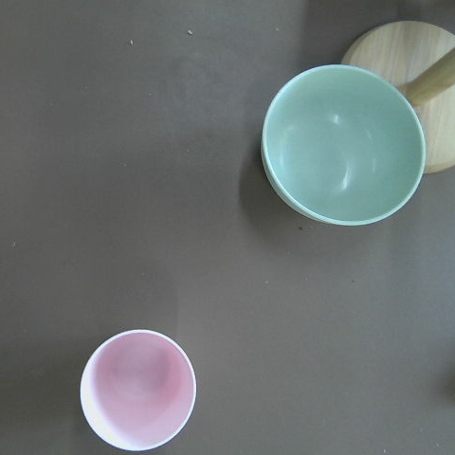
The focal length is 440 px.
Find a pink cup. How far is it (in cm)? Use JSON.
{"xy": [139, 390], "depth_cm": 36.6}
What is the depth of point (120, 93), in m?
0.407
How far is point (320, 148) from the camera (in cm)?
40.0
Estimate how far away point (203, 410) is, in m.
0.369
